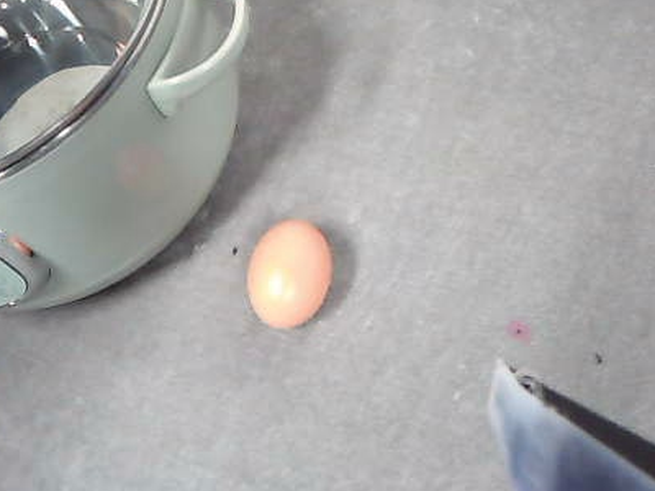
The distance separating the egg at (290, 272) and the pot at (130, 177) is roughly 9.2 centimetres.
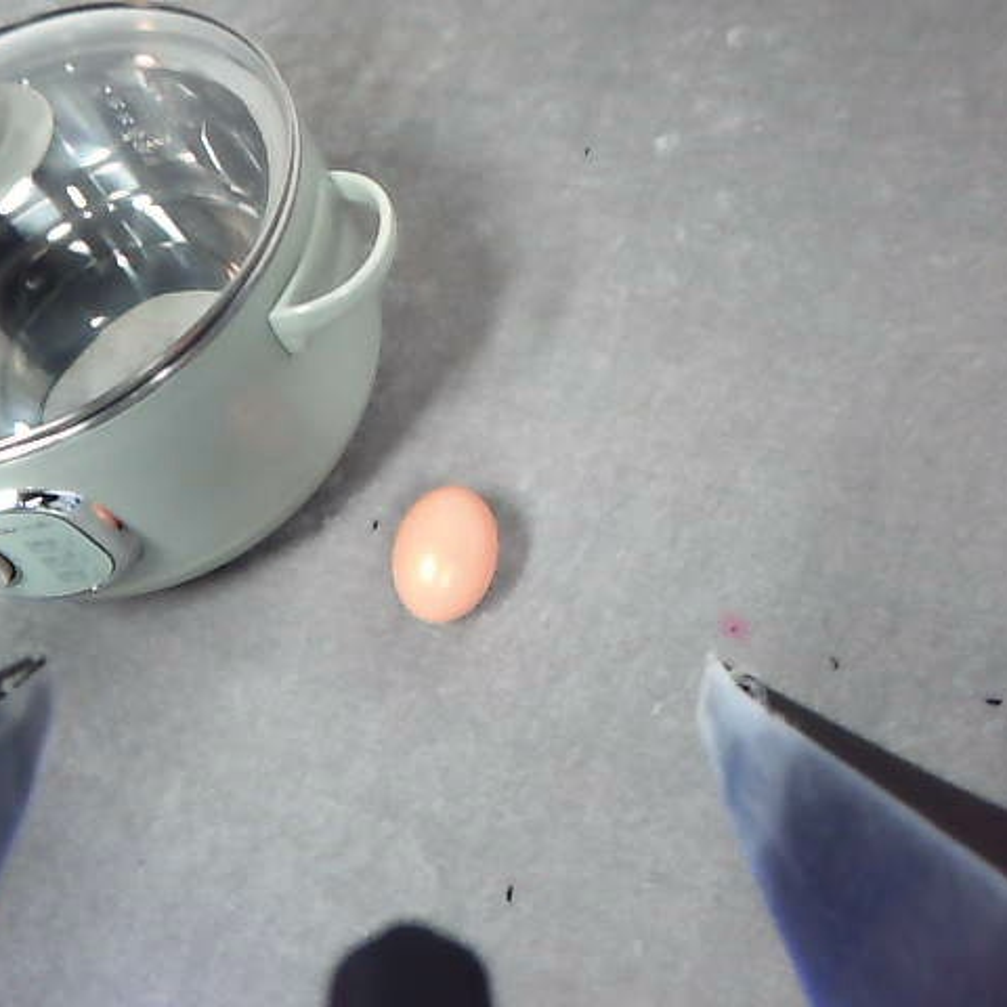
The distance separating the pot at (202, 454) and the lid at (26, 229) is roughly 18.2 centimetres.
